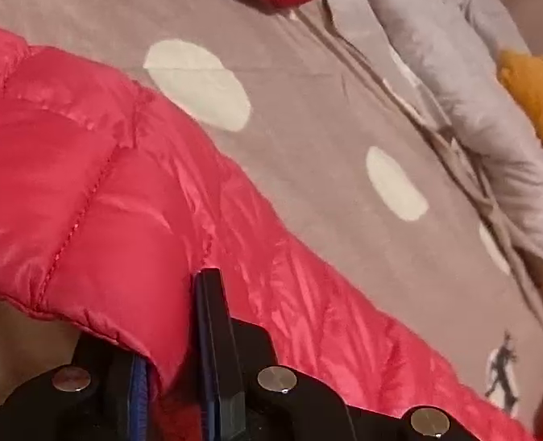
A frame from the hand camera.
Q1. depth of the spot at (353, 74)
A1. ~41.2 centimeters

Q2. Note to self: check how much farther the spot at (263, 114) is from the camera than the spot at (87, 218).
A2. ~18.3 centimeters

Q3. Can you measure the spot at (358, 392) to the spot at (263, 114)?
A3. ~16.8 centimeters

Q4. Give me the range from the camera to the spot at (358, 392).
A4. ~17.0 centimeters

